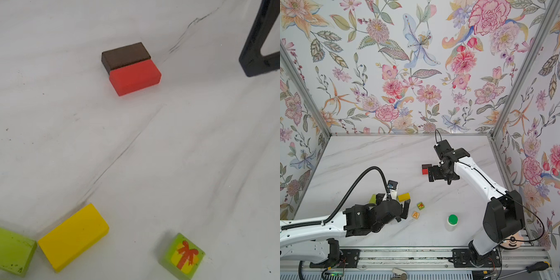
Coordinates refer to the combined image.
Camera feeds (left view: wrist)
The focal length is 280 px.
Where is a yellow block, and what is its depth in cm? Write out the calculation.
Position in the image: (73, 237)
Edge pixels: (47, 257), (100, 215)
Size in pixels = √((100 − 47)² + (257 − 215)²) = 68 px
Physical size ≈ 6.0 cm
Depth = focal length × physical size / size in pixels = 280 × 6.0 / 68 = 24.7 cm
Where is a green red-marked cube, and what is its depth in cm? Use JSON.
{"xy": [183, 257], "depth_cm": 25.1}
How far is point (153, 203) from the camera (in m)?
0.293
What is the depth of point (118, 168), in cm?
30.9
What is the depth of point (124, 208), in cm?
28.8
